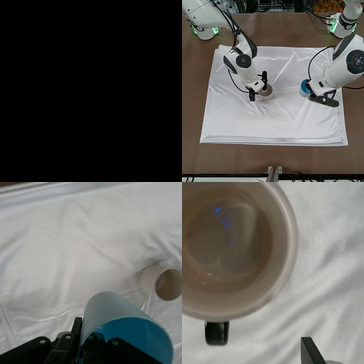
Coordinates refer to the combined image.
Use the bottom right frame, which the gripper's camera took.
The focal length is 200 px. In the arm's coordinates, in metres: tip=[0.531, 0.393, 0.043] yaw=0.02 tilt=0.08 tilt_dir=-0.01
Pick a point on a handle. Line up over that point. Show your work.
Handle: at (217, 333)
Where the gripper would land: (240, 318)
Offset right in the image ≈ -0.019 m
Offset up in the image ≈ 0.007 m (as if seen from straight overhead; perspective puts the point's pixel below the landing spot)
Image right, in the arm's axes = (cos(yaw), sin(yaw)) = (cos(0.02), sin(0.02)) = (1.000, 0.020)
Image up, in the arm's axes = (-sin(yaw), cos(yaw)) = (-0.020, 1.000)
Move = offset right × image right + offset up × image up = -0.019 × (1.000, 0.020) + 0.007 × (-0.020, 1.000) = (-0.019, 0.007) m
New position = tip + move = (0.531, 0.393) + (-0.019, 0.007) = (0.512, 0.400) m
Distance to move = √((-0.019)² + 0.007²) = 0.02025 m
Lined up before the move (within 0.02 m)? 0.02025 ≥ 0.02, so no
